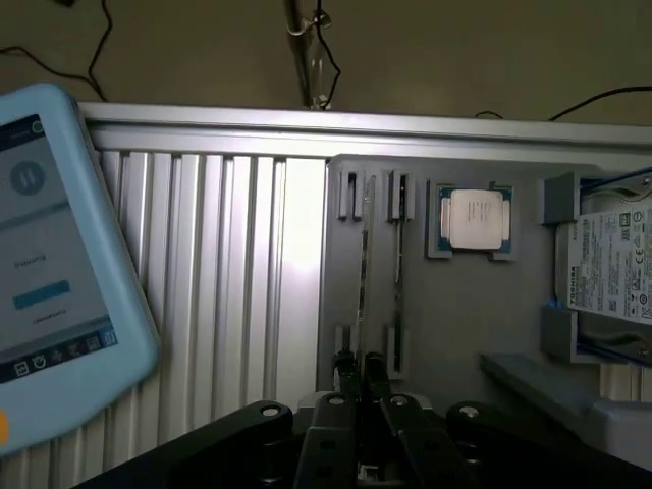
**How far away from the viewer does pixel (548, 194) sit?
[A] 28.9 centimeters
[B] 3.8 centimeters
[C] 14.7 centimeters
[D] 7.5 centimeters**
[A] 28.9 centimeters

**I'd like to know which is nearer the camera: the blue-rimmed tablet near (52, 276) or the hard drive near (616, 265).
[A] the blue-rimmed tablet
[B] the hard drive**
[B] the hard drive

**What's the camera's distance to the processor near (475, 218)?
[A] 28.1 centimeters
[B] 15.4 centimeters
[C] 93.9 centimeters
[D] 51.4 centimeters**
[A] 28.1 centimeters

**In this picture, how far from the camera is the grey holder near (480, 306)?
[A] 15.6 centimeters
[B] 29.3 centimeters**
[B] 29.3 centimeters

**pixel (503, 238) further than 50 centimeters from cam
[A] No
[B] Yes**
[A] No

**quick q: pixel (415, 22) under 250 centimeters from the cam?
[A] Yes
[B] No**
[A] Yes

